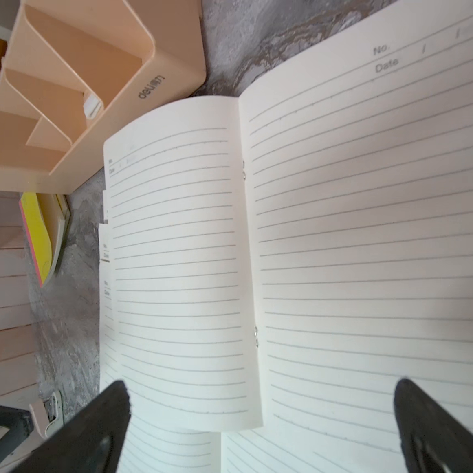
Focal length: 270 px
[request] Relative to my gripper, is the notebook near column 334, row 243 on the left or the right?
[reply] Right
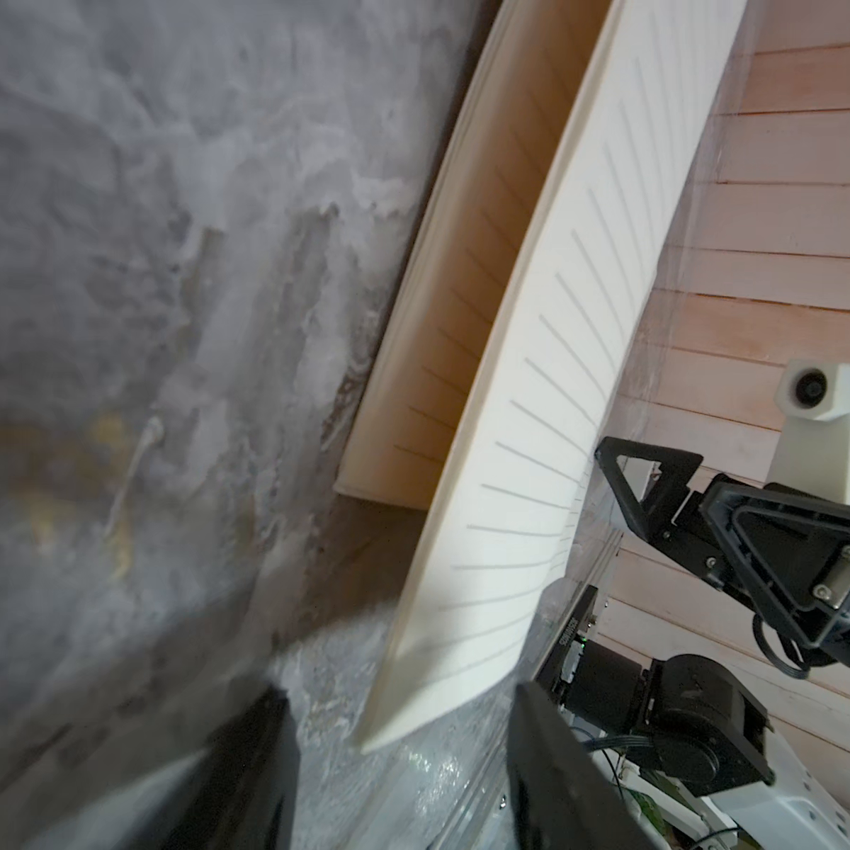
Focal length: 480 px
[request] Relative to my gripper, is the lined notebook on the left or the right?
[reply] Right
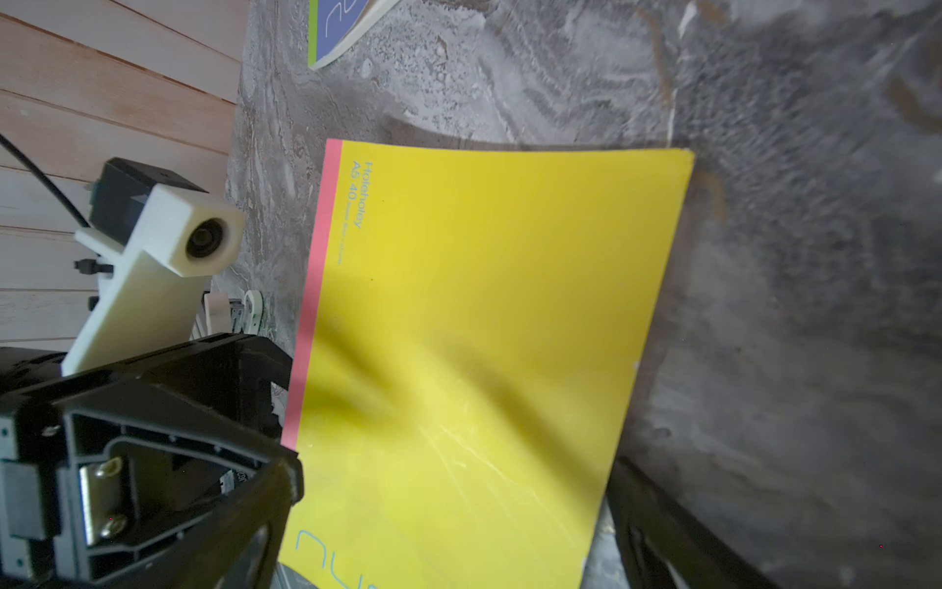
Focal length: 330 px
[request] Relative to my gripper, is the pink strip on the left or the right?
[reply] Left
